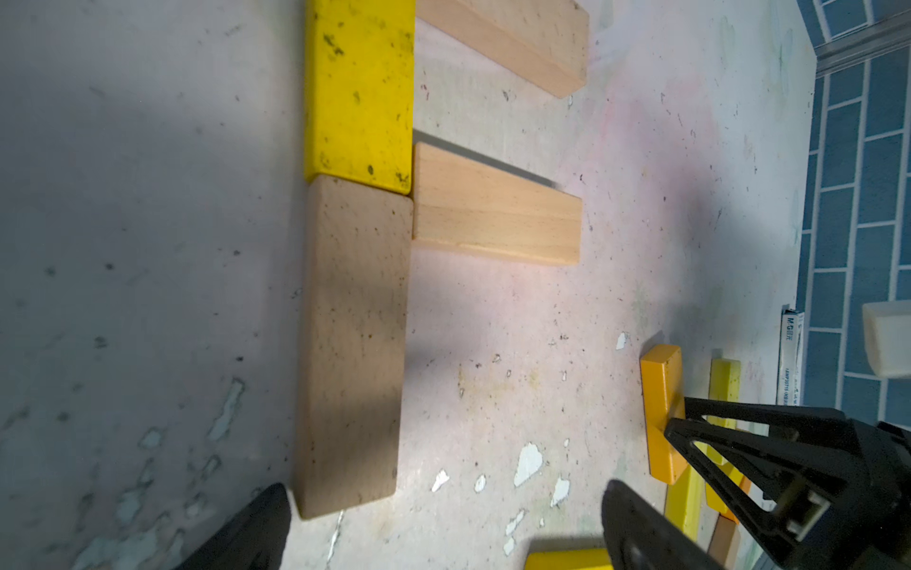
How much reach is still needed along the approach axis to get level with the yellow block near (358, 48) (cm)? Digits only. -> 4.8
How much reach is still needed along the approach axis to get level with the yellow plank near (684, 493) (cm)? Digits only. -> 9.6
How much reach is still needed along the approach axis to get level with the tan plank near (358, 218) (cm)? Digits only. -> 3.0
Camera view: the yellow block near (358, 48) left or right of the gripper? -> left
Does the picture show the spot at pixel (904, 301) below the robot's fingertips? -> no
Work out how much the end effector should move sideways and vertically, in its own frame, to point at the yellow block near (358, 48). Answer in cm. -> left 2.4; up 10.8
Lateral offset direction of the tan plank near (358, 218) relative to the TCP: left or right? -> left
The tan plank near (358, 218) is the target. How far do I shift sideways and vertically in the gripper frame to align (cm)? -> left 2.5; up 6.7
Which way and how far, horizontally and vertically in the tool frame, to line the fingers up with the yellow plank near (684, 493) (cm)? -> right 18.6; down 14.4
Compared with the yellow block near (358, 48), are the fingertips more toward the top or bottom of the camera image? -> bottom
